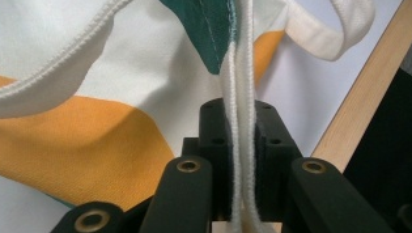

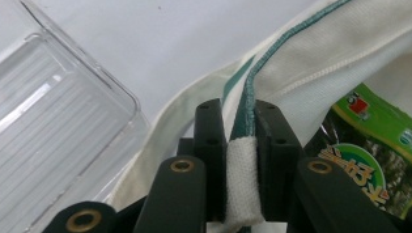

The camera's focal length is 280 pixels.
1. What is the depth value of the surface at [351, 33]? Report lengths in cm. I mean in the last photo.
About 14.5 centimetres
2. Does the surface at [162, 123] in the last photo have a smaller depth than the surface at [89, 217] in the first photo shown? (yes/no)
No
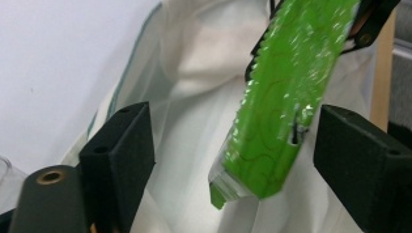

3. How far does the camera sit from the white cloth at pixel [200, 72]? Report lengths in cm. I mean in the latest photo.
About 29.9 centimetres
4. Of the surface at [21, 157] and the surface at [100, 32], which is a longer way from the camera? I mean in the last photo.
The surface at [100, 32]
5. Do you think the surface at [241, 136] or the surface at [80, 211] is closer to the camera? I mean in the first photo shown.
The surface at [80, 211]
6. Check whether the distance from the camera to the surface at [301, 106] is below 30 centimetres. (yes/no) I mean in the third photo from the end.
Yes
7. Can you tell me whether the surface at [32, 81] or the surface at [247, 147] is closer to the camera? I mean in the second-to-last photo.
The surface at [247, 147]
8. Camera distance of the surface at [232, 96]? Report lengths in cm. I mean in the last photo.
About 33.1 centimetres
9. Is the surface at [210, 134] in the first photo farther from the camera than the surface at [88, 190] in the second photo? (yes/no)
No
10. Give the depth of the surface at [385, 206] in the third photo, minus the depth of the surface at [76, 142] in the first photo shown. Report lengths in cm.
-8.1 centimetres
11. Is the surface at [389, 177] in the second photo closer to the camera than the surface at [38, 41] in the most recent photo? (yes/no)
Yes
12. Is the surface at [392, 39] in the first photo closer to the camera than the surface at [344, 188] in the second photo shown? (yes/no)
No
